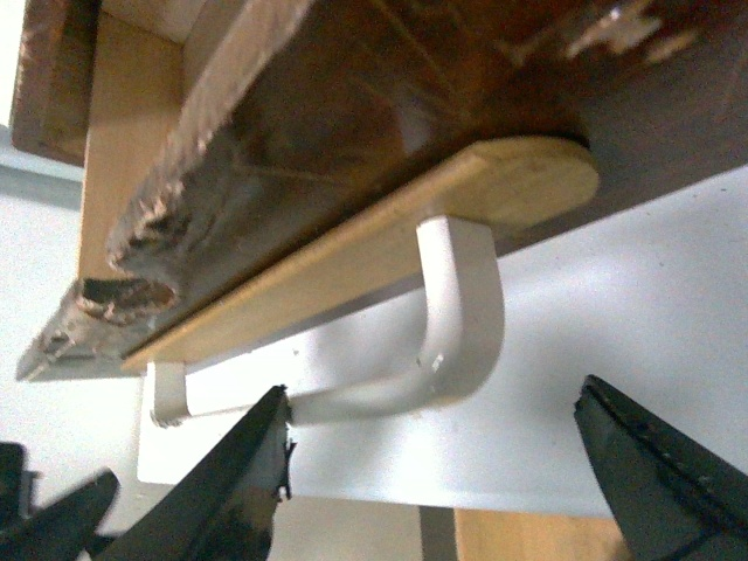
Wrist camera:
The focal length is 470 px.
Operator: The handle at (461, 317) is the target. How far do I shift sideways and vertically to align (cm)?
Robot: right 0.5 centimetres / up 3.0 centimetres
Operator: How far is the handle at (461, 317) from where the picture was taken (cm)?
Robot: 7.1 centimetres
